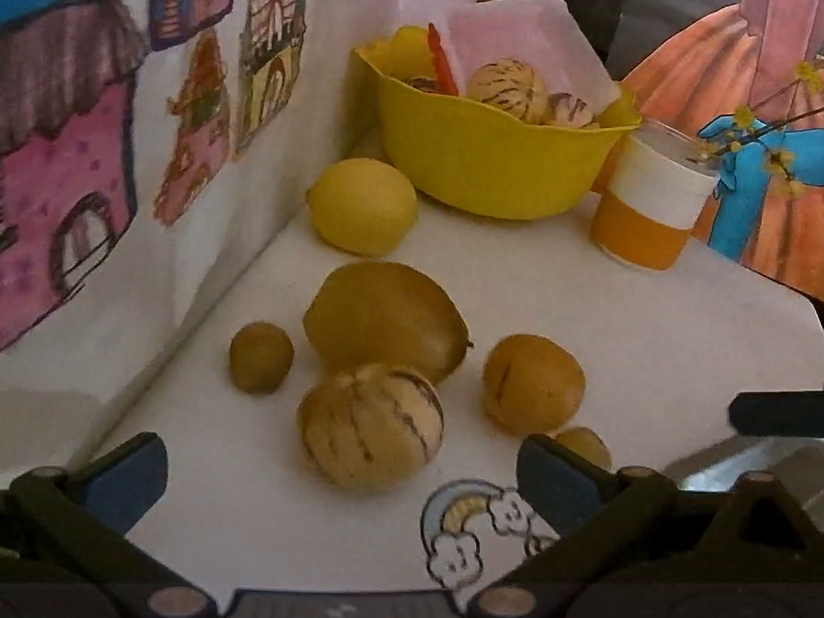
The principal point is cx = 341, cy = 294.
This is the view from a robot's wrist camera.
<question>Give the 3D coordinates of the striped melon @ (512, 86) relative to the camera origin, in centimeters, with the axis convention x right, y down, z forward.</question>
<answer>(10.1, -12.9, 30.6)</answer>
